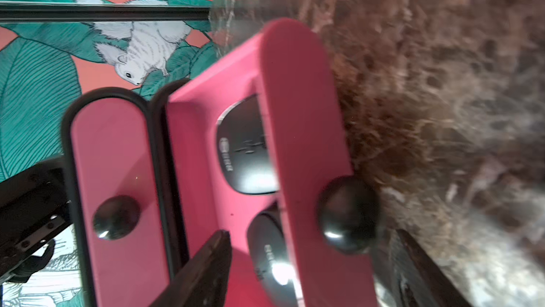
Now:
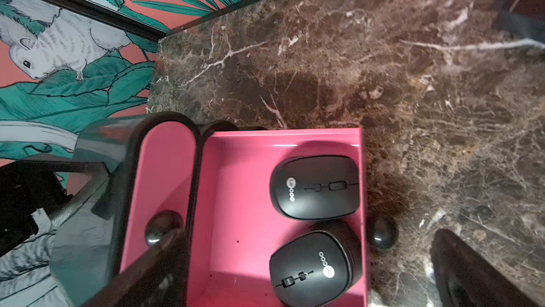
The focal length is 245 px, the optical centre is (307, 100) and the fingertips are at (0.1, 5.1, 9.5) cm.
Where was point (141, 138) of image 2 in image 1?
[70, 124]
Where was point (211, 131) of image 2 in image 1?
[165, 97]
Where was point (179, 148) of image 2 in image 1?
[121, 125]
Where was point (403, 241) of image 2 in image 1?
[422, 223]
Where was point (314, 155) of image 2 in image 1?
[241, 100]
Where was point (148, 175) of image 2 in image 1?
[91, 161]
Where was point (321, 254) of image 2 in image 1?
[269, 249]
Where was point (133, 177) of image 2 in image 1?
[74, 166]
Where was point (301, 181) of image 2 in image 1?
[234, 141]
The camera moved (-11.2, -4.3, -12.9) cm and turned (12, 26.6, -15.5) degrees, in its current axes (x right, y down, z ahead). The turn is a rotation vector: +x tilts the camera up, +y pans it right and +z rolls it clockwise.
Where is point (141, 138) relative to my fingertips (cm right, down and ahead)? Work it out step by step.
Same point in image 1: (70, 124)
Lens distortion: small
With the camera's turn undone = (70, 124) rotated by (-12, -26.6, 15.5) degrees = (-410, 65)
Parallax in x = -410 - 141 = -551 px
Pixels from centre = -410 - 307 = -717 px
Depth = (focal length × move right - pixels from centre × move ahead) / parallax = (245 × (-11.2) - (-717) × (-12.9)) / (-551) = (-2744 - 9249.3) / (-551) = -11993.3 / (-551) = 21.8 cm
Right of the camera ≈ -14.7 cm
Down from the camera ≈ 3.1 cm
Offset = (right, down, depth) - fingertips = (-14.7, 3.1, 21.8) - (0.1, 5.1, 9.5) = (-14.8, -2.0, 12.3) cm
Between the fingers? no
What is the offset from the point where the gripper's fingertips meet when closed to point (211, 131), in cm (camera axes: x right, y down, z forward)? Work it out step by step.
Same point in image 1: (165, 97)
Lens distortion: small
With the camera's turn undone = (165, 97) rotated by (-12, -26.6, 15.5) degrees = (-62, 81)
Parallax in x = -62 - 211 = -273 px
Pixels from centre = -62 - 307 = -369 px
Depth = (focal length × move right - pixels from centre × move ahead) / parallax = (245 × (-11.2) - (-369) × (-12.9)) / (-273) = (-2744 - 4760.1) / (-273) = -7504.1 / (-273) = 27.5 cm
Right of the camera ≈ -10.7 cm
Down from the camera ≈ 3.3 cm
Offset = (right, down, depth) - fingertips = (-10.7, 3.3, 27.5) - (0.1, 5.1, 9.5) = (-10.8, -1.8, 18.0) cm
Between the fingers? no
